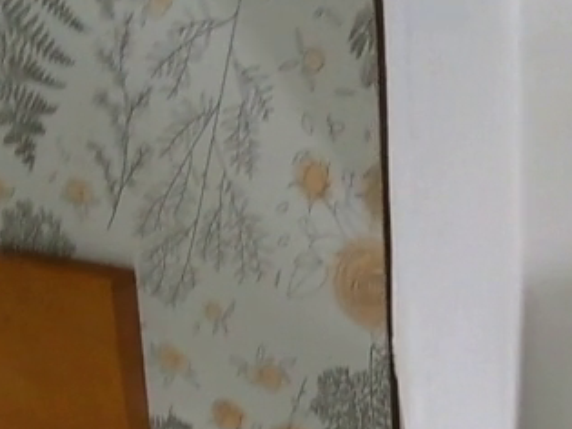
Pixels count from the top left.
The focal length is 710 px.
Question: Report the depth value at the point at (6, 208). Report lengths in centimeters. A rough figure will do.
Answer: Roughly 41 centimeters from the viewpoint.

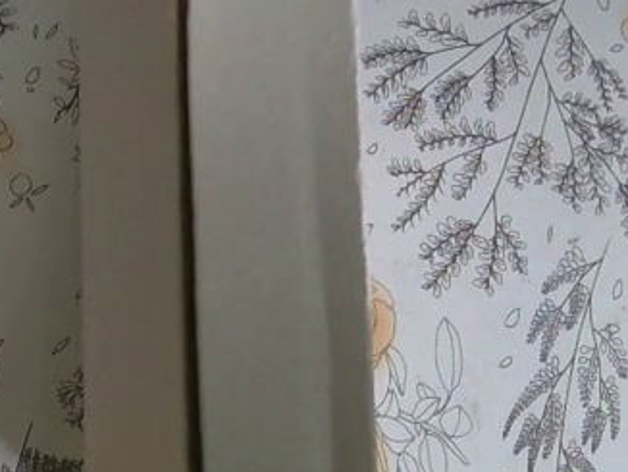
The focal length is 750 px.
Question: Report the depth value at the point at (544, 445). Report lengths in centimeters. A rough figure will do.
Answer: Roughly 22 centimeters from the viewpoint.

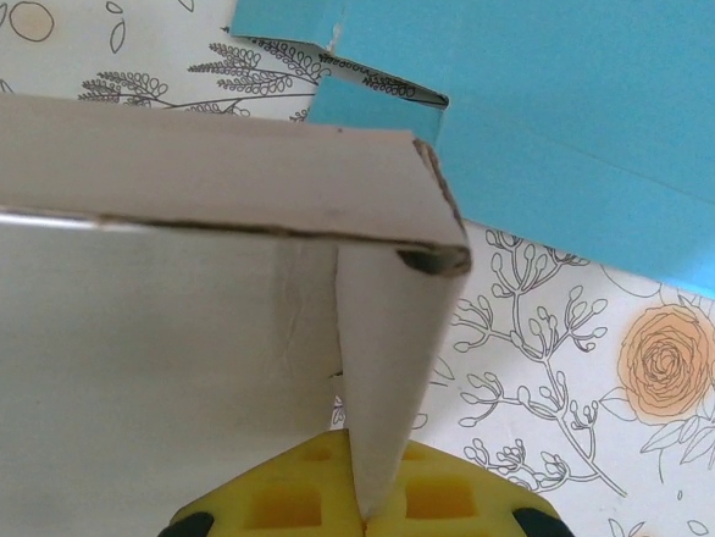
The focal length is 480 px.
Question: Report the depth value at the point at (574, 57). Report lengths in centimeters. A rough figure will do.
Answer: Roughly 13 centimeters from the viewpoint.

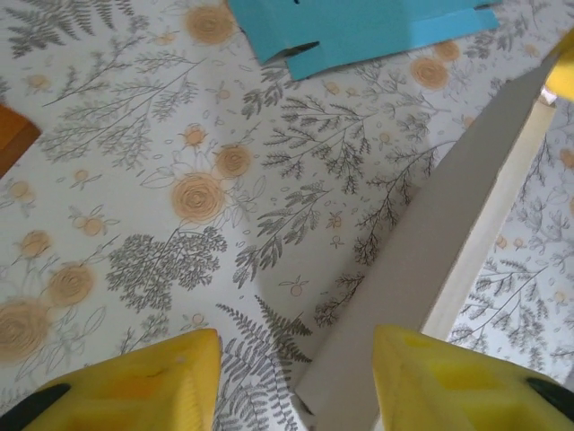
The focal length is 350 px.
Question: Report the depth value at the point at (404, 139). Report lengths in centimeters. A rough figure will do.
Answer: Roughly 32 centimeters from the viewpoint.

